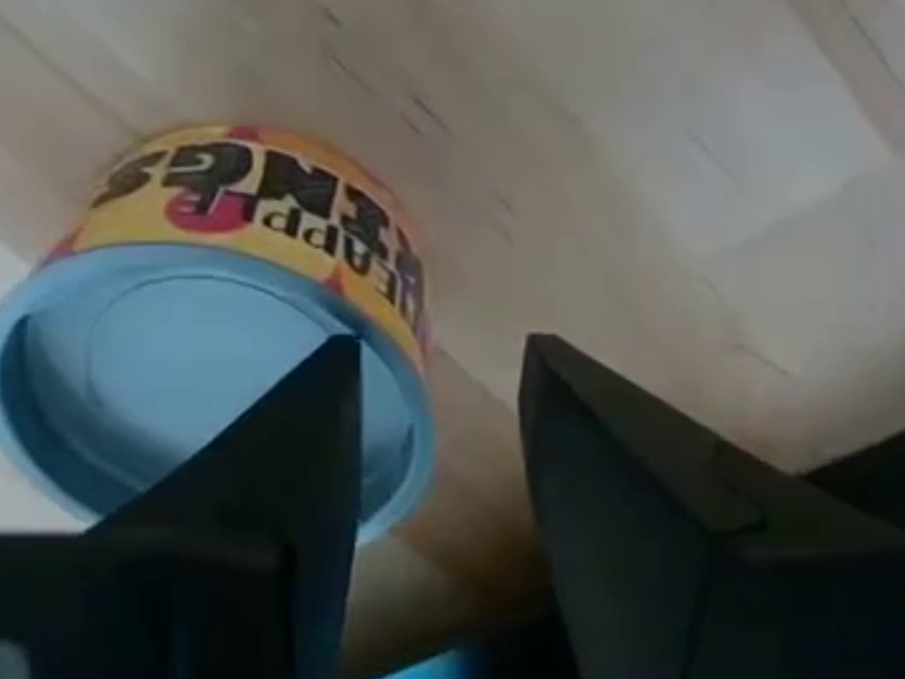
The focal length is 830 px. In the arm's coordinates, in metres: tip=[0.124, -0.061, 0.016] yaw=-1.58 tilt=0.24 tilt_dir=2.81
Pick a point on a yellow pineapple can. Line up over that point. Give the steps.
Yellow pineapple can: at (206, 343)
Spot straight below the gripper: (443, 366)
Error right in the picture ≈ -0.034 m
Error up in the picture ≈ -0.004 m
Picture right, in the arm's axes = (cos(yaw), sin(yaw)) = (cos(-1.58), sin(-1.58)) = (-0.009, -1.000)
Picture up, in the arm's axes = (-sin(yaw), cos(yaw)) = (1.000, -0.009)
Move = error right × picture right + error up × picture up = -0.034 × (-0.009, -1.000) + (-0.004) × (1.000, -0.009) = (-0.004, 0.034) m
Goal = tip + move = (0.124, -0.061) + (-0.004, 0.034) = (0.120, -0.027) m
Length of the move = √((-0.004)² + 0.034²) = 0.034 m
Lined up already (within 0.02 m)? 0.034 ≥ 0.02, so no
